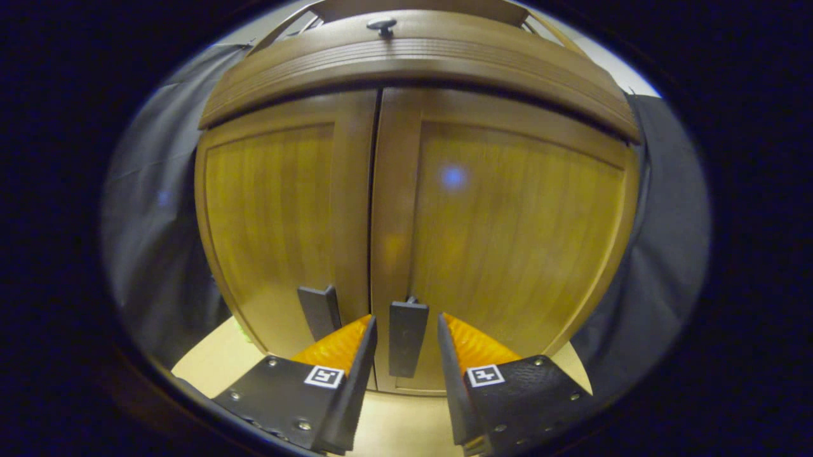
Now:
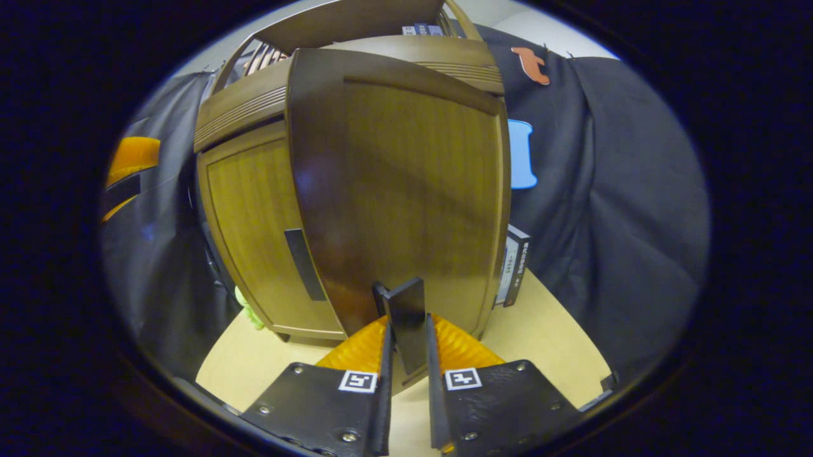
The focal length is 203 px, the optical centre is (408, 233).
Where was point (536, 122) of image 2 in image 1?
hidden
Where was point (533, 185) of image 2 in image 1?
hidden
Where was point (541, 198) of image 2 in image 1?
hidden
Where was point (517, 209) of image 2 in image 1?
hidden
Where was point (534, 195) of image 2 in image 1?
hidden
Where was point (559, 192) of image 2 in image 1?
hidden
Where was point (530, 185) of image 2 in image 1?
hidden
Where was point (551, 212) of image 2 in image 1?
hidden
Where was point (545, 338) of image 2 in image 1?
hidden
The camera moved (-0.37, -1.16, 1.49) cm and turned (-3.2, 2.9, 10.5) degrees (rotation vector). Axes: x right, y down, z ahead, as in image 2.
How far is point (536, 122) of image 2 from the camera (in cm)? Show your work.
Same point in image 1: hidden, so can't triangulate
Depth ≈ 56.5 cm
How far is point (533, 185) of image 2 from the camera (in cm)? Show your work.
Same point in image 1: hidden, so can't triangulate
Depth ≈ 64.6 cm
